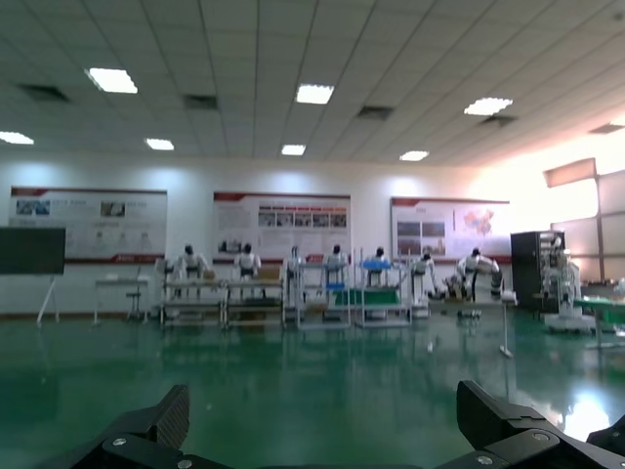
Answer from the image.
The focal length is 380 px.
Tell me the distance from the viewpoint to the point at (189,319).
7.41 m
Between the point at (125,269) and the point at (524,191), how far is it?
9.59 m
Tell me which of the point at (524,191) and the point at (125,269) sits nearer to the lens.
the point at (125,269)
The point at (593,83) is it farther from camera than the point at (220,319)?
no
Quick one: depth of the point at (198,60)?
4.78 m
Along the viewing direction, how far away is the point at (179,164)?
8.65 m
